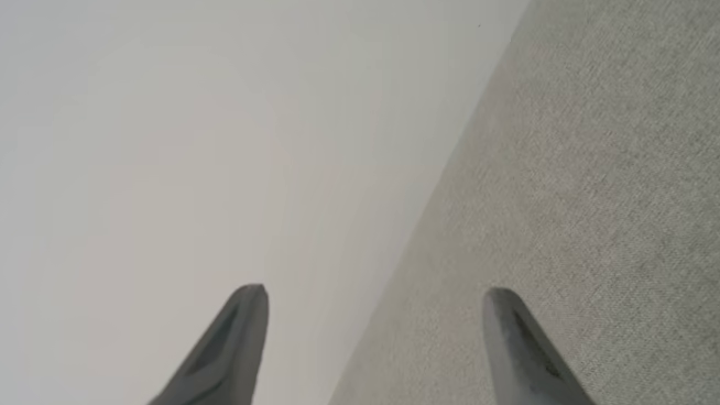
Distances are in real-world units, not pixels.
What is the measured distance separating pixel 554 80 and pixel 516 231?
0.256ft

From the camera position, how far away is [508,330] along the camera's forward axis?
0.299 ft

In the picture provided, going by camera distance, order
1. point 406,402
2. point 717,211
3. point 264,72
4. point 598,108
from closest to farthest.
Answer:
1. point 717,211
2. point 598,108
3. point 406,402
4. point 264,72

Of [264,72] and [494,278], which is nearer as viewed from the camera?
[494,278]

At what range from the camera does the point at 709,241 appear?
0.527ft

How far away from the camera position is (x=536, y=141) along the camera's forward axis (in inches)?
10.69

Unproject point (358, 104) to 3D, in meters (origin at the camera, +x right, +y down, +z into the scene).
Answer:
(-0.002, -0.101, 0.562)

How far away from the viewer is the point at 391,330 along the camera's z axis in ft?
1.423

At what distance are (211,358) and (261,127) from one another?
1.582ft

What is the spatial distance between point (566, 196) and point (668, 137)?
5.5 centimetres

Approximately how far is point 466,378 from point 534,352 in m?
0.207

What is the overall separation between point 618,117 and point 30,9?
1.639 ft

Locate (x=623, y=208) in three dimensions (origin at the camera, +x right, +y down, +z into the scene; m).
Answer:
(0.097, 0.002, 0.199)

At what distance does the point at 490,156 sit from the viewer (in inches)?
12.67

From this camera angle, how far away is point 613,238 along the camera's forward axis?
200mm

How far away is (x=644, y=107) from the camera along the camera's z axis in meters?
0.202

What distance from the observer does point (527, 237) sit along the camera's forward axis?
0.257 meters

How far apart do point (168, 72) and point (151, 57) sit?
0.065 feet

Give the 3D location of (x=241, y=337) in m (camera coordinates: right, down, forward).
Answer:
(-0.020, 0.023, 0.094)

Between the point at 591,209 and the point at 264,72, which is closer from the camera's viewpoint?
the point at 591,209

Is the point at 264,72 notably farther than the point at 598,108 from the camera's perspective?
Yes

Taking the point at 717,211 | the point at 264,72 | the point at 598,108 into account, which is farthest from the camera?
the point at 264,72

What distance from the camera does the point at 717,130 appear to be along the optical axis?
167 mm
